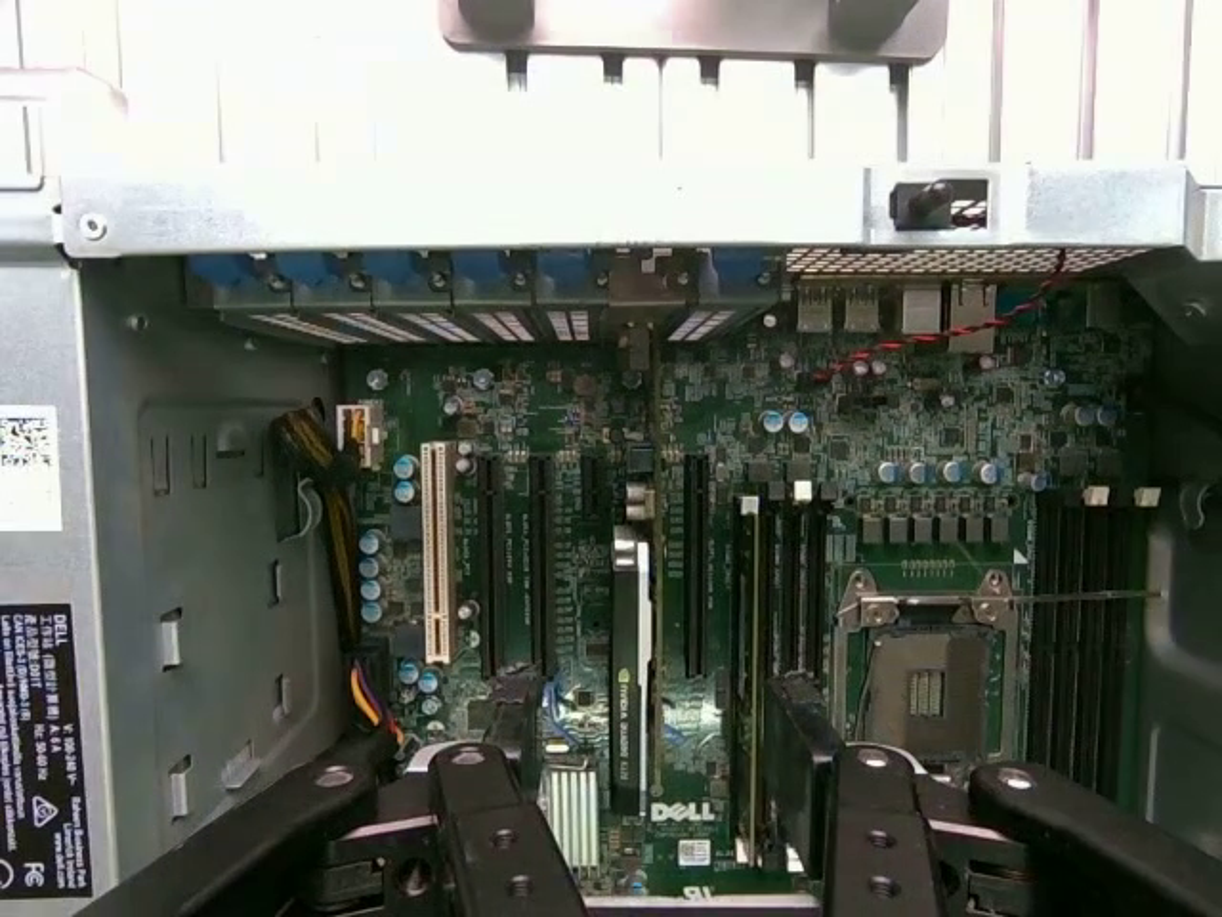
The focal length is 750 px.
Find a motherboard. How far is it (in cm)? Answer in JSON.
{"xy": [652, 505], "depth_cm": 23.0}
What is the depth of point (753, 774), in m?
0.304
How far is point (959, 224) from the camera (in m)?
0.149
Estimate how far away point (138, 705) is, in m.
0.170
